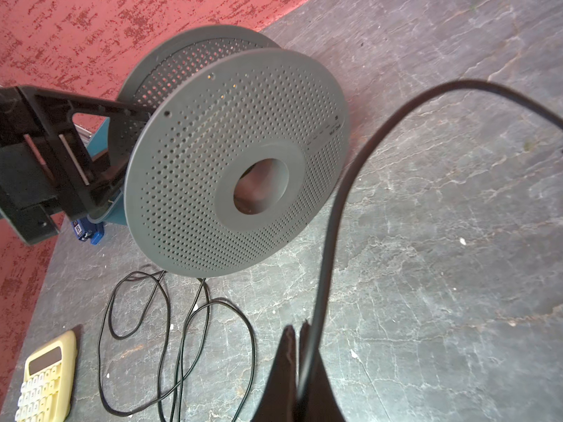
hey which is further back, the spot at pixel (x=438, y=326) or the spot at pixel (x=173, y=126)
The spot at pixel (x=438, y=326)
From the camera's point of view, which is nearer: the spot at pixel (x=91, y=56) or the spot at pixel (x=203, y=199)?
The spot at pixel (x=203, y=199)
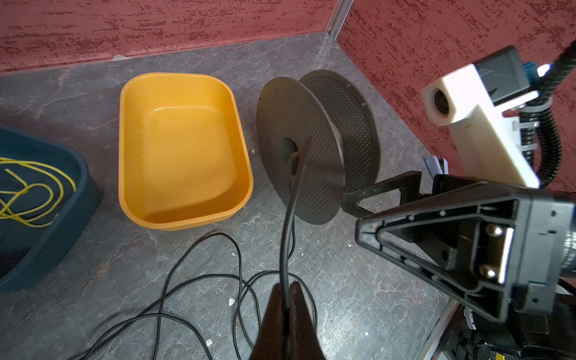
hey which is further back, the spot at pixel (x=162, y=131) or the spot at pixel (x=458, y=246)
The spot at pixel (x=162, y=131)
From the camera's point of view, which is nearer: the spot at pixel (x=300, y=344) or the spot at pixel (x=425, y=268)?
The spot at pixel (x=300, y=344)
